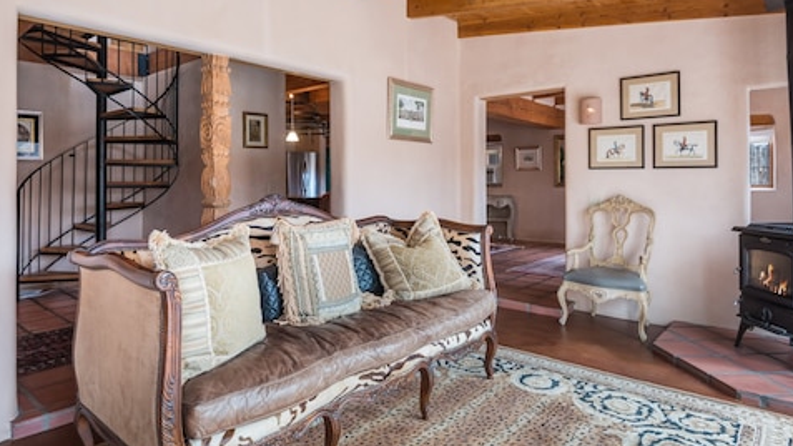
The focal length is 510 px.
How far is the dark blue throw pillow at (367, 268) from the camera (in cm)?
302.0
